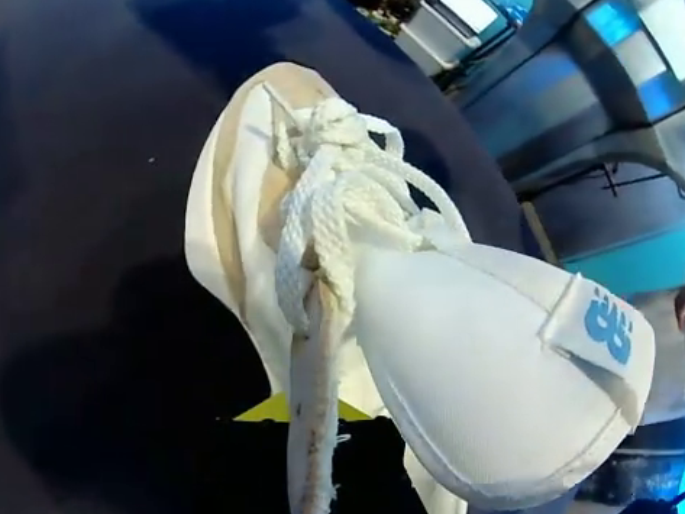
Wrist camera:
**Is the surface at (99,338) less than 300 mm out from the lens? True or false?**
True.

**How far into the scene is the surface at (462,212), counting from the camera?**
330 mm.

**I'm wondering how far the surface at (462,212) is from the surface at (183,181).**
285 mm.

**How far apart, point to point, are the surface at (78,427) and the surface at (99,338)?**
68 mm.

**I'm wondering how far the surface at (427,173) is from the surface at (482,193).**
99 mm.

**Say which is more distant from the camera: the surface at (482,193) or the surface at (126,287).**
The surface at (482,193).

